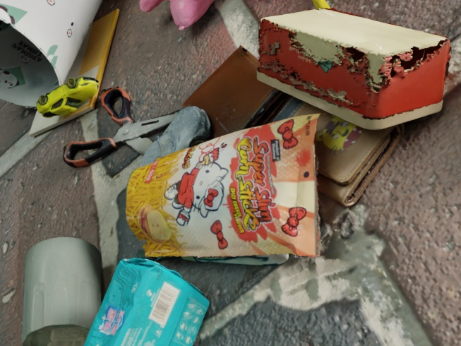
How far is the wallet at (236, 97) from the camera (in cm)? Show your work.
Opposite edges: (184, 105), (242, 47)
True size parallel to the image plane ≈ 9.0 cm
Size in the image = √((242 − 184)² + (105 − 47)²) = 82 px
Focal length ≈ 650 px
Distance from the camera = focal length × true size ÷ size in the image = 650 × 9.0 ÷ 82 = 71.3 cm
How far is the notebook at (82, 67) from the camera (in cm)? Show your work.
Opposite edges: (118, 9), (37, 135)
True size parallel to the image plane ≈ 23.9 cm
Size in the image = √((118 − 37)² + (135 − 9)²) = 150 px
Distance from the camera = focal length × true size ÷ size in the image = 650 × 23.9 ÷ 150 = 103.6 cm
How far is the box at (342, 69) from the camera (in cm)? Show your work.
Opposite edges: (258, 47), (444, 91)
True size parallel to the image plane ≈ 16.7 cm
Size in the image = √((444 − 258)² + (91 − 47)²) = 191 px
Distance from the camera = focal length × true size ÷ size in the image = 650 × 16.7 ÷ 191 = 56.8 cm
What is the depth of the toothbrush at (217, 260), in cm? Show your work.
Opposite edges: (135, 257), (287, 260)
True size parallel to the image plane ≈ 14.6 cm
Size in the image = √((287 − 135)² + (260 − 257)²) = 152 px
Distance from the camera = focal length × true size ÷ size in the image = 650 × 14.6 ÷ 152 = 62.4 cm
